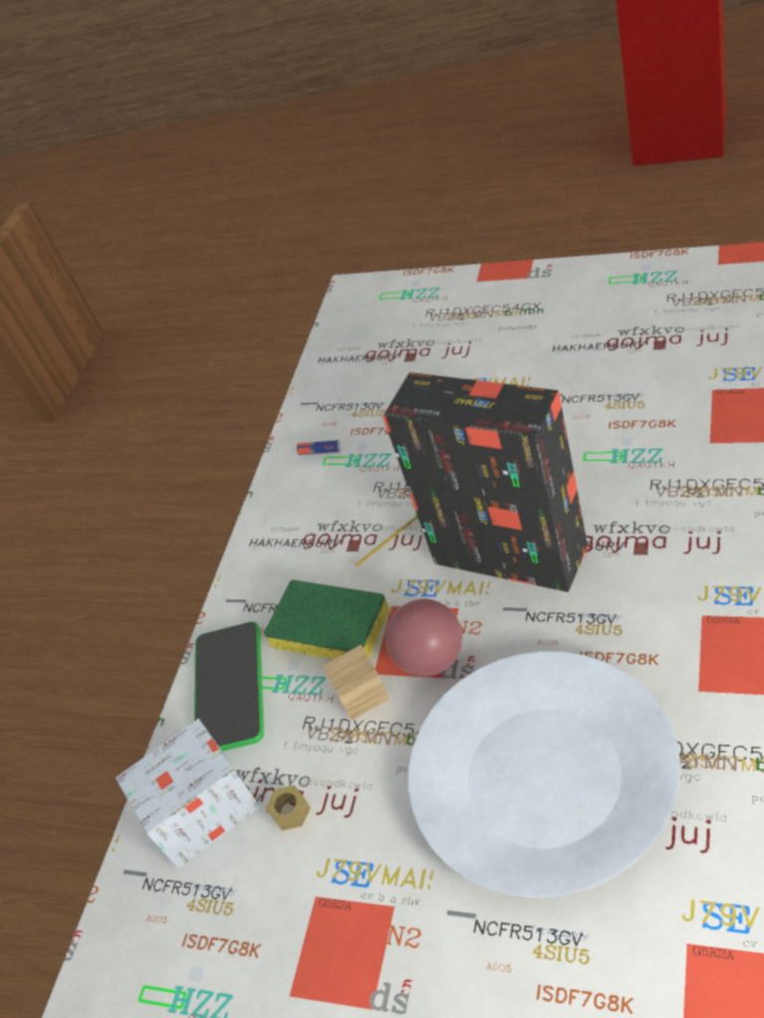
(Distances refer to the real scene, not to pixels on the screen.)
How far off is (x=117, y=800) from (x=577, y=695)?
1.114 m

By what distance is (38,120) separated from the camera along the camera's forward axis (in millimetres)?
3538

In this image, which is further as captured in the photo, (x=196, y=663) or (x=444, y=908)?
(x=196, y=663)

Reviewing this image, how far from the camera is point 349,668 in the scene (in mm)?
1014

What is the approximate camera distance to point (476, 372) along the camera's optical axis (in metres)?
1.307

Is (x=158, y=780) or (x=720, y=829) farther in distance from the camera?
(x=158, y=780)

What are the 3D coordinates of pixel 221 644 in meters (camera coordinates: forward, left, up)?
(1.116, 0.163, -0.138)

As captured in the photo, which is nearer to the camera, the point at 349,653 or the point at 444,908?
the point at 444,908

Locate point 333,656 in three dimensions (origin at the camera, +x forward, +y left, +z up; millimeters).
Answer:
(1070, 47, -144)

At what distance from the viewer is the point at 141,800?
3.092 feet

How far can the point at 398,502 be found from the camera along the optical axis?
1.197m

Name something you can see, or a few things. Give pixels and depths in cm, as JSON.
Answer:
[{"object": "ball", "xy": [424, 637], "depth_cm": 98.7}, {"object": "box", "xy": [186, 793], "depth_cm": 93.6}]

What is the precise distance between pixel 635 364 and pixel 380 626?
1.427 feet

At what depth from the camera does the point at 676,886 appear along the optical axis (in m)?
0.848

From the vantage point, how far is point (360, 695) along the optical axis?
100.7cm

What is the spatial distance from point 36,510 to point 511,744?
169.1cm

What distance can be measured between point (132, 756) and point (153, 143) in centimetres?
222.2

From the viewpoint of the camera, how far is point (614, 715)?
0.948m
